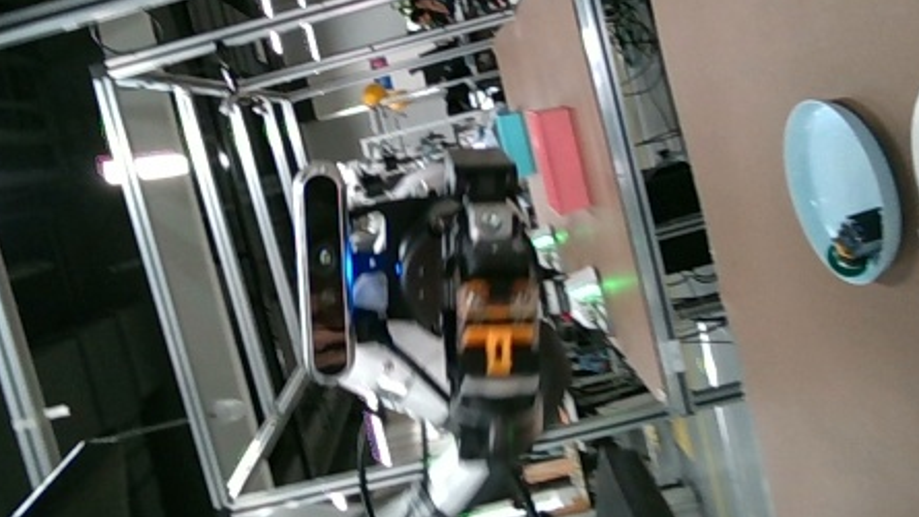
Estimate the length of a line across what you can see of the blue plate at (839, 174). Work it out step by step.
True size: about 17.6 cm
Edges: (808, 102), (877, 277)
Size in the image = sqrt((877 - 808)^2 + (277 - 102)^2) = 188 px
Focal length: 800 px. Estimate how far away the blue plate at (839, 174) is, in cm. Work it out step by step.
Distance = focal length * true size / size in the image = 800 * 17.6 / 188 = 74.9 cm
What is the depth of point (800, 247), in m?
0.93
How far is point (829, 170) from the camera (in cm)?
77.7
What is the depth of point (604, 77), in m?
1.91
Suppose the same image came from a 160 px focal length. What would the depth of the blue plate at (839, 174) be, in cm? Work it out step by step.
Distance = focal length * true size / size in the image = 160 * 17.6 / 188 = 15.0 cm
